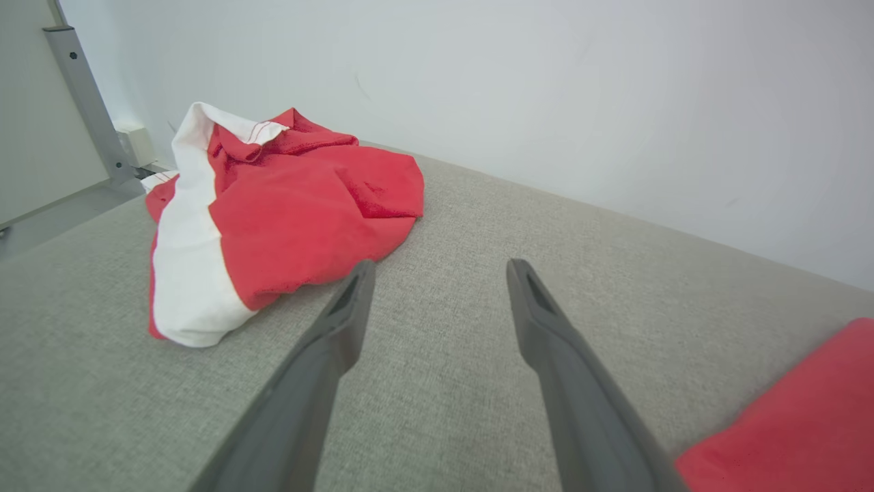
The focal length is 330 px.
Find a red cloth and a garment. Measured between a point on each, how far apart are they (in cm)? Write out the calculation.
Red cloth: at (796, 446), depth ≈ 14.1 cm
Garment: at (287, 203), depth ≈ 19.8 cm
Difference in the image plane ≈ 28.3 cm
Depth difference = 19.8 − 14.1 = 5.7 cm
Straight-line distance = √(difference in the image plane² + depth difference²) = √(28.3² + 5.7²) = 28.9 cm
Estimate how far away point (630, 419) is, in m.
0.060
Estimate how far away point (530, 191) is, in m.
0.356
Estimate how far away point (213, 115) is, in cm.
24.1
